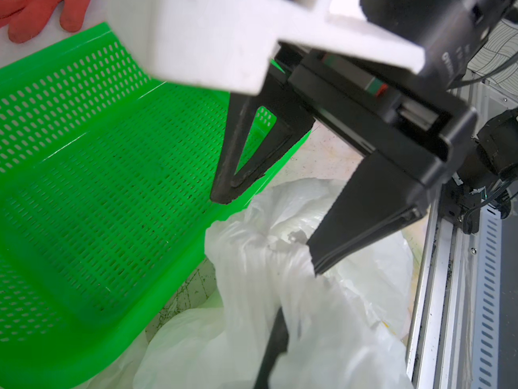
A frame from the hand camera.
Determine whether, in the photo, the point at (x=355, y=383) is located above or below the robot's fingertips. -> below
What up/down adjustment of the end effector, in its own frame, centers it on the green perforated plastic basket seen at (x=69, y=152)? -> 0.046 meters down
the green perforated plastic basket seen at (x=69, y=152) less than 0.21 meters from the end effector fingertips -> no
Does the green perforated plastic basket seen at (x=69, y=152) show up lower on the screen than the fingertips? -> no
